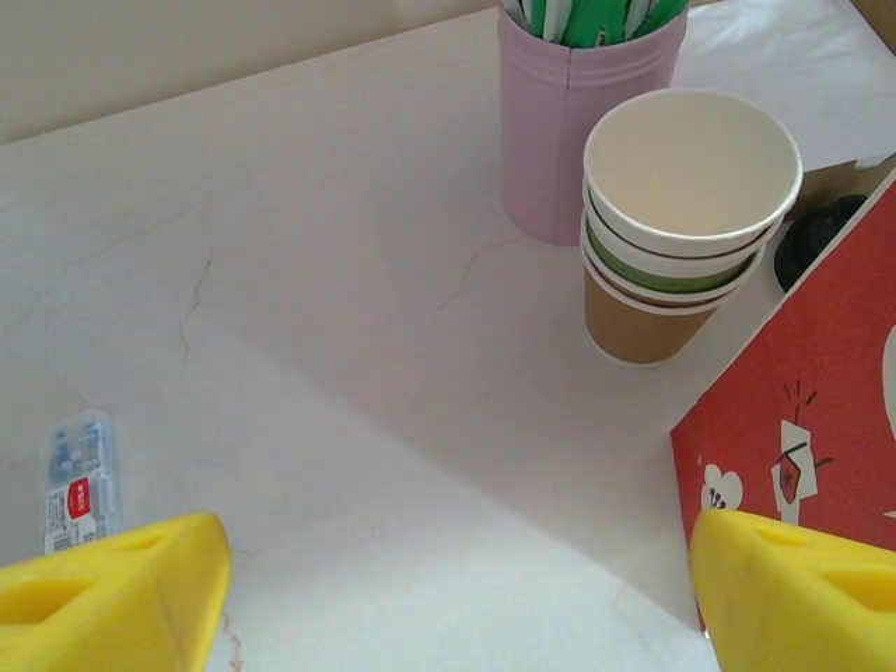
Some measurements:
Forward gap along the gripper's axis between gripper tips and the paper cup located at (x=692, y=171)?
around 22.0 centimetres
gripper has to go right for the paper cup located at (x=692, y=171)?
yes
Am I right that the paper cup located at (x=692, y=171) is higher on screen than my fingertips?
yes
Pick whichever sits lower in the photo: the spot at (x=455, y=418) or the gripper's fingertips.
the gripper's fingertips
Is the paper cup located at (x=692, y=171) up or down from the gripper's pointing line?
up
